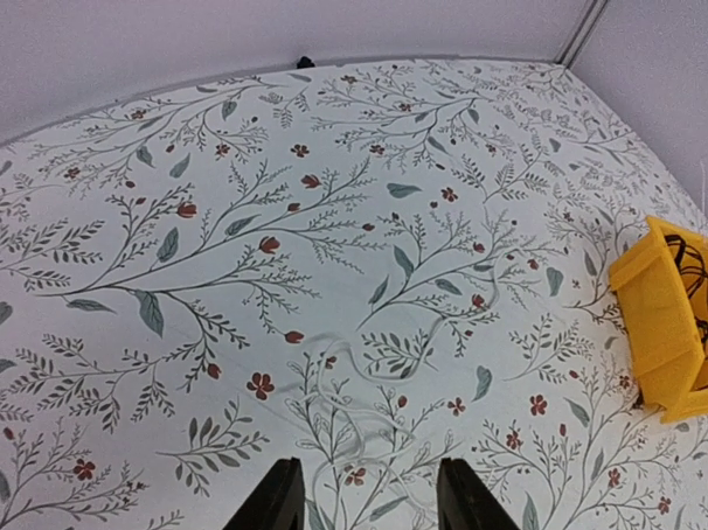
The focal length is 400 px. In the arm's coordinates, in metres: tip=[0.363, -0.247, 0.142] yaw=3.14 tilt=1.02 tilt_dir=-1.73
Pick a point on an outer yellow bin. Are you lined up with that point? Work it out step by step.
Outer yellow bin: pixel (671, 367)
Where the gripper would land, going straight down: (314, 486)
Error right in the picture ≈ 0.276 m
Error up in the picture ≈ 0.065 m
Picture right, in the arm's axes = (cos(yaw), sin(yaw)) = (cos(3.14), sin(3.14)) = (-1.000, 0.002)
Picture up, in the arm's axes = (-sin(yaw), cos(yaw)) = (-0.002, -1.000)
Move = error right * picture right + error up * picture up = 0.276 * (-1.000, 0.002) + 0.065 * (-0.002, -1.000) = (-0.276, -0.064) m
New position = tip + move = (0.363, -0.247) + (-0.276, -0.064) = (0.087, -0.311) m
Length of the move = sqrt((-0.276)^2 + (-0.064)^2) = 0.283 m
Lined up (within 0.02 m)? 0.283 >= 0.02, so no
